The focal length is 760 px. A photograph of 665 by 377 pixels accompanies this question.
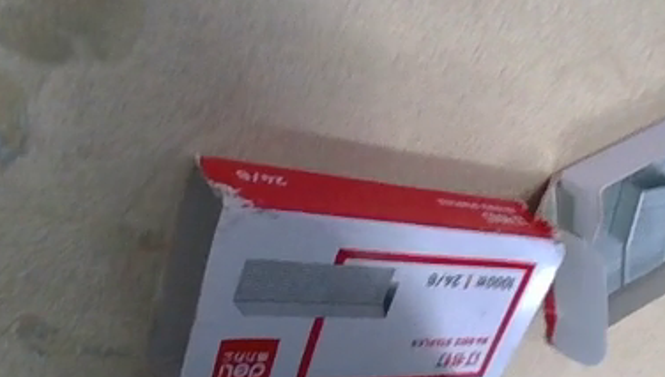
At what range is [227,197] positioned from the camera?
0.11 meters

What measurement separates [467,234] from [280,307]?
3.3cm

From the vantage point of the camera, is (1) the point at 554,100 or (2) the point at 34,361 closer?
(2) the point at 34,361

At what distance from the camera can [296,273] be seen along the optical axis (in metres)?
0.12

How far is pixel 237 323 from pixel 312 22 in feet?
0.15

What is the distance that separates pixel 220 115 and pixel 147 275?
2.8 centimetres

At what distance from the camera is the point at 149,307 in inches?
4.95

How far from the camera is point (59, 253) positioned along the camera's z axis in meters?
0.12

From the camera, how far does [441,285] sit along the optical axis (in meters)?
0.13

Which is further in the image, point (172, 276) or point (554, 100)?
point (554, 100)

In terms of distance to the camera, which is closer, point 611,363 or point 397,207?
point 397,207

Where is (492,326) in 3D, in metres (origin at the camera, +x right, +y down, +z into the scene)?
(0.030, 0.026, 0.139)

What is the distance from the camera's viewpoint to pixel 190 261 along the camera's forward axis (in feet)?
0.38

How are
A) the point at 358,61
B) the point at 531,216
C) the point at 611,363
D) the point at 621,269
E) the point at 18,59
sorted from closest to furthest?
the point at 18,59
the point at 358,61
the point at 531,216
the point at 621,269
the point at 611,363

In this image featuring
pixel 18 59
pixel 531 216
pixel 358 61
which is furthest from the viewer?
pixel 531 216

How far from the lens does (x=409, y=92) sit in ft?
0.43

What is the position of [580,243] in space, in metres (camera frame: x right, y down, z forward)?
(0.051, 0.011, 0.150)

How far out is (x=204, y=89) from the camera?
11.4 centimetres

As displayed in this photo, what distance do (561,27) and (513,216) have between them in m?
0.04

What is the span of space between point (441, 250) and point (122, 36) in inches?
2.26

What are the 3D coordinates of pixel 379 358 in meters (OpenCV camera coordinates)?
(0.008, 0.030, 0.131)

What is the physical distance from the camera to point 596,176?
0.15 meters
